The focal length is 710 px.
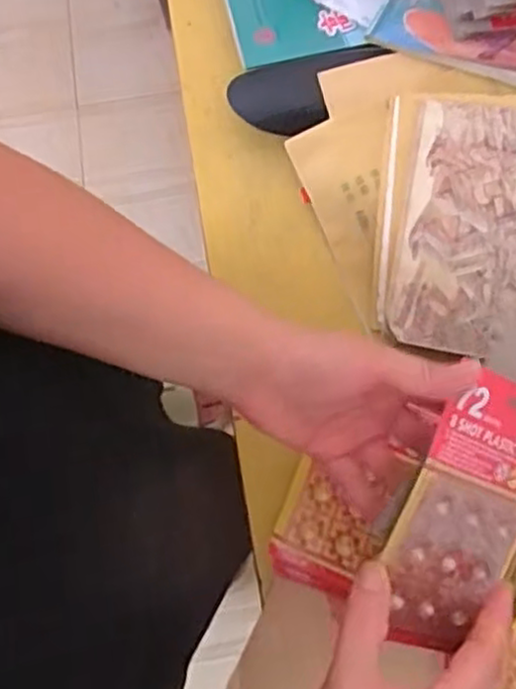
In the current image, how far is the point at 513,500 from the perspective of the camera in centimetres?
42.6

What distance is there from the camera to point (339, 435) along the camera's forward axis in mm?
427

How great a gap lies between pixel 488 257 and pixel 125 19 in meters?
1.223

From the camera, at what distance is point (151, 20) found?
4.659ft

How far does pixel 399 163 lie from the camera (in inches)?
21.04

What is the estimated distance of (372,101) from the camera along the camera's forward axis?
537 mm

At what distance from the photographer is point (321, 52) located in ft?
1.872

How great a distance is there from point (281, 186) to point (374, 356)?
26.5 centimetres

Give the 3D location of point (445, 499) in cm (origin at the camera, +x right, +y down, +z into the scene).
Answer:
(9.9, 7.6, 40.1)

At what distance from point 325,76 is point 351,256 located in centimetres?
14.8

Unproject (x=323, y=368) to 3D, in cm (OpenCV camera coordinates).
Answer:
(3.4, 0.9, 38.1)

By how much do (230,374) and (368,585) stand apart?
0.122 m

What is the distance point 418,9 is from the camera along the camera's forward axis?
551 millimetres

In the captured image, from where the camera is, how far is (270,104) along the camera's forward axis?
566mm

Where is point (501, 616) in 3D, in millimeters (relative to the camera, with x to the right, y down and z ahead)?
(126, 134, 403)

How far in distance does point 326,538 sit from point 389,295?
176mm

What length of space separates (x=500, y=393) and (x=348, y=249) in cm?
21.0

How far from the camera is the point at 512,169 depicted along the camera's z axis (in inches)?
19.83
